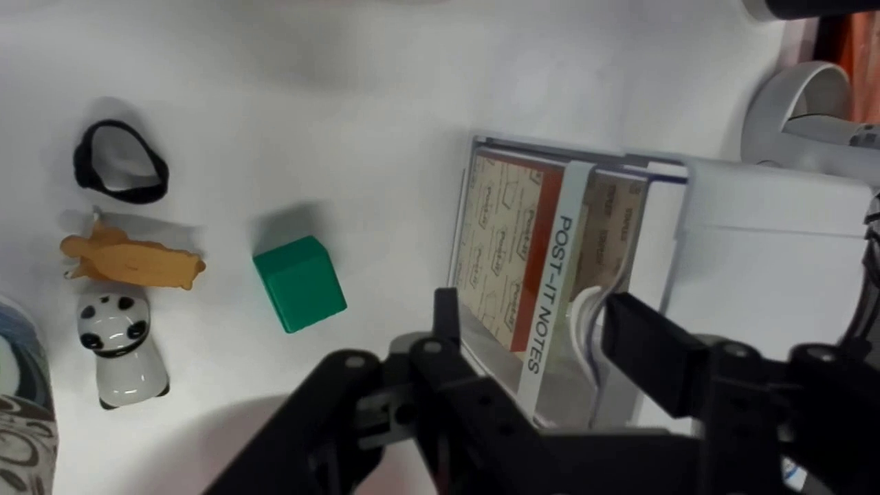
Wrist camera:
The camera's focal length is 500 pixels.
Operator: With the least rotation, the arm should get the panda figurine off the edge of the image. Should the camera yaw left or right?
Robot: Right.
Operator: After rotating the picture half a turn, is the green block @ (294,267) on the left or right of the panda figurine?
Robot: Left.
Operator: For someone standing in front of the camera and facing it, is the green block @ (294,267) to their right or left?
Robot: Right.
